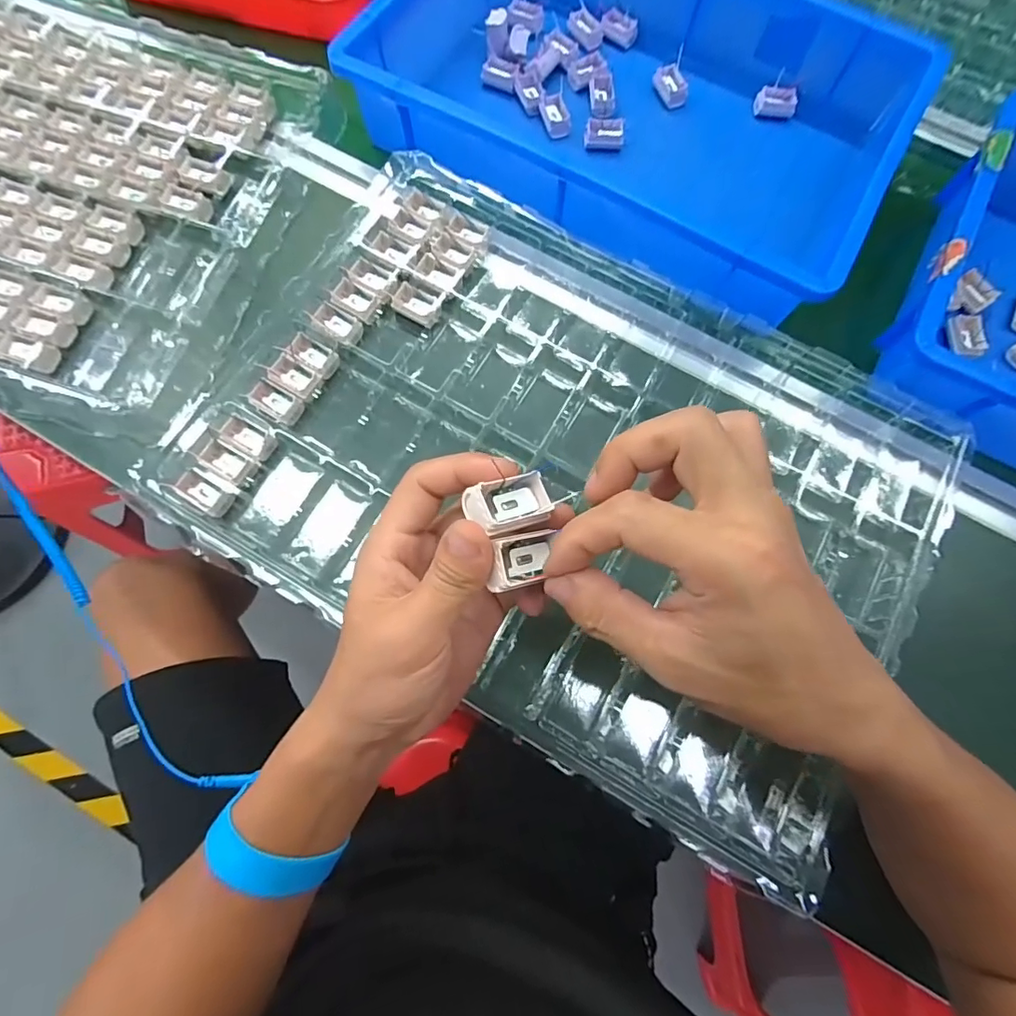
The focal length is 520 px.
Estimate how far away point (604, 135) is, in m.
0.476
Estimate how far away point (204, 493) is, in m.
0.358
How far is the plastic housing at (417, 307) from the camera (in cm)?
41.3
